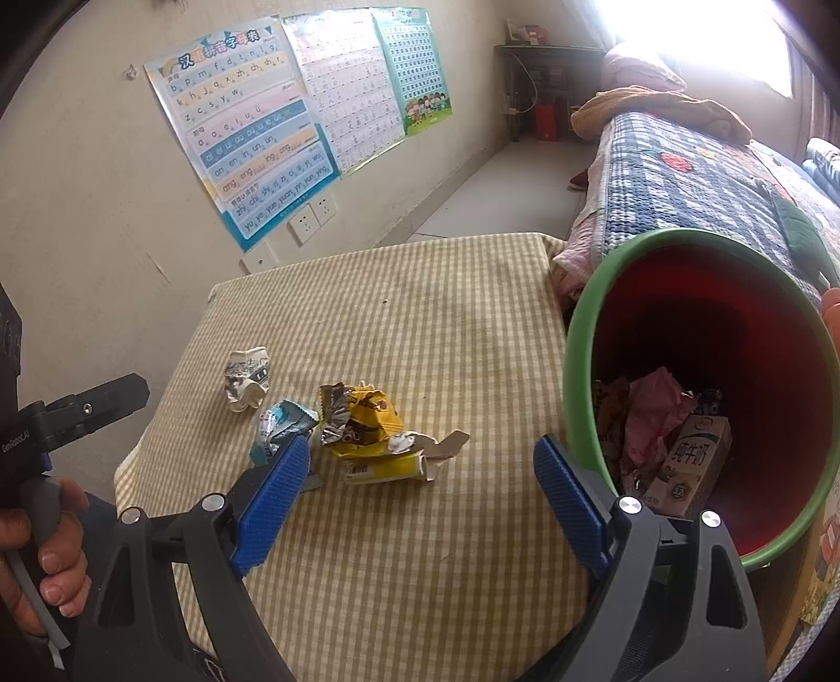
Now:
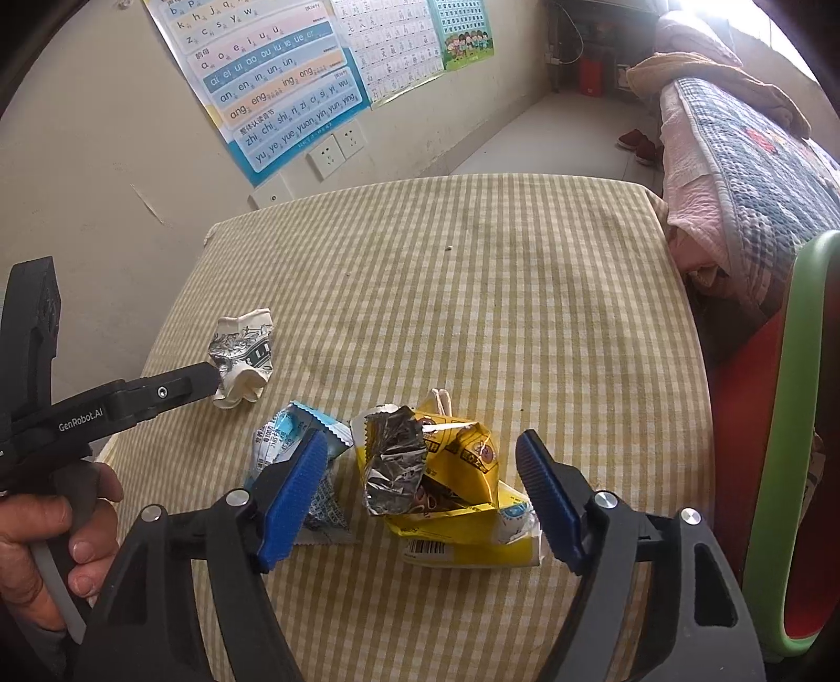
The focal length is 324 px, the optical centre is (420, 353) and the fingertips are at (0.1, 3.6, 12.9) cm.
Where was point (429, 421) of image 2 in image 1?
[352, 389]
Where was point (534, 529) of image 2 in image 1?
[416, 451]
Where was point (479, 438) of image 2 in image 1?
[379, 398]
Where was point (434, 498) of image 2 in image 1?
[358, 433]
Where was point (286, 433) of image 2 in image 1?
[279, 417]
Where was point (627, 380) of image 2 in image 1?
[498, 373]
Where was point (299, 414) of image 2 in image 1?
[287, 406]
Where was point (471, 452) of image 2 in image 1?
[373, 403]
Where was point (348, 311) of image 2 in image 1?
[319, 346]
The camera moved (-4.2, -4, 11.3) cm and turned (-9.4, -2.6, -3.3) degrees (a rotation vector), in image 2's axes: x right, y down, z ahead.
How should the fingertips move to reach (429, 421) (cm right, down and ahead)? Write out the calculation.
In image 1: (352, 389)
Lens distortion: small
Without the rotation = (352, 389) rotated by (9.4, 2.6, 3.3) degrees = (367, 332)
Parallax in y = 332 - 421 = -89 px
Pixels from centre = 332 - 353 = -21 px
Depth = (focal length · move down - pixels from centre · move ahead) / parallax = (324 · (-4) - (-21) · 11.3) / (-89) = (-1296 - (-237.3)) / (-89) = -1058.7 / (-89) = 11.9 cm
Right of the camera = (x - centre x) · depth / focal length = (429 - 420) · 11.9 / 324 = 0.3 cm
Down from the camera = (y - centre y) · depth / focal length = (421 - 353) · 11.9 / 324 = 2.5 cm
Offset = (right, down, depth) - fingertips = (0.3, 2.5, 11.9) - (0.1, 3.6, 12.9) = (0.2, -1.1, -1.0) cm
Between the fingers? maybe
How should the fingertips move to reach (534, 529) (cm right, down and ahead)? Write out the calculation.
In image 1: (416, 451)
Lens distortion: too large to triangulate
Estimated depth ≈ 11.0 cm
Right of the camera ≈ 4.6 cm
Down from the camera ≈ 7.0 cm
Offset = (right, down, depth) - fingertips = (4.6, 7.0, 11.0) - (0.1, 3.6, 12.9) = (4.5, 3.4, -1.9) cm
Between the fingers? no
